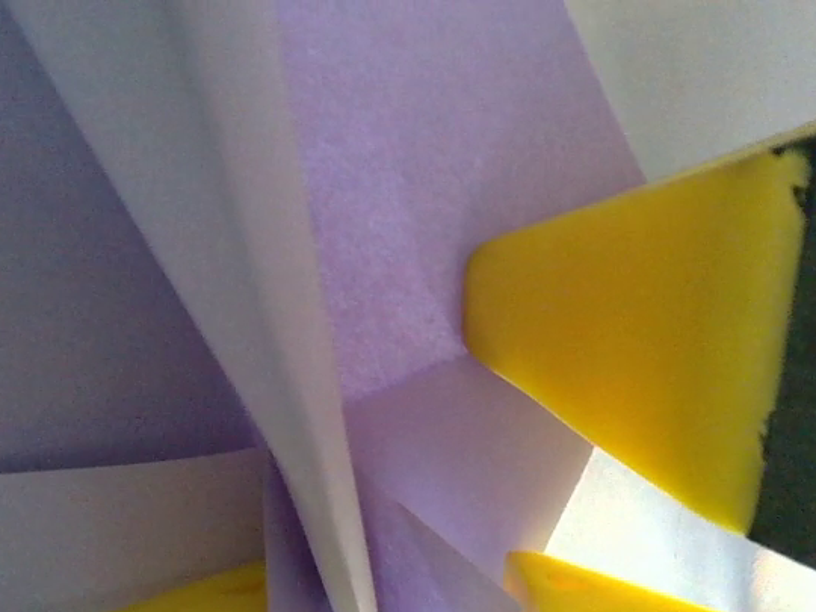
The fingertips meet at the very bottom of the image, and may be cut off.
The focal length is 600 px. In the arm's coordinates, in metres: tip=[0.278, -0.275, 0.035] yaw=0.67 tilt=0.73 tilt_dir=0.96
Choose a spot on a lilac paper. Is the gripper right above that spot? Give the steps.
Lilac paper: at (457, 124)
Spot straight below the gripper: (361, 553)
Gap right in the image ≈ 0.026 m
Gap up in the image ≈ 0.071 m
Image right, in the arm's axes = (cos(yaw), sin(yaw)) = (cos(0.67), sin(0.67)) = (0.784, 0.621)
Image up, in the arm's axes = (-sin(yaw), cos(yaw)) = (-0.621, 0.784)
Move = gap right × image right + gap up × image up = 0.026 × (0.784, 0.621) + 0.071 × (-0.621, 0.784) = (-0.024, 0.072) m
New position = tip + move = (0.278, -0.275) + (-0.024, 0.072) = (0.254, -0.203) m
Distance to move = √((-0.024)² + 0.072²) = 0.076 m
Lined up (within 0.02 m)? 0.076 ≥ 0.02, so no
